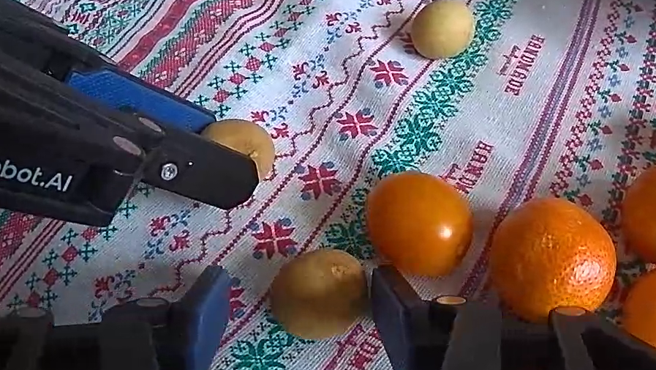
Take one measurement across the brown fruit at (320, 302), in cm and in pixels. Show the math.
Real size ≈ 2.6 cm
Edges: (308, 252), (330, 338)
Size in the image = √((330 − 308)² + (338 − 252)²) = 89 px
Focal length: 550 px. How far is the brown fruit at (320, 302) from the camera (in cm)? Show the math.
Depth = focal length × real size ÷ size in the image = 550 × 2.6 ÷ 89 = 16.1 cm
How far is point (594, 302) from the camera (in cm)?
12.8
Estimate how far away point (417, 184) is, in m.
0.163
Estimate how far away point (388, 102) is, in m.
0.210
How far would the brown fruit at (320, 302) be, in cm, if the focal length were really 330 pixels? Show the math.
Depth = focal length × real size ÷ size in the image = 330 × 2.6 ÷ 89 = 9.6 cm
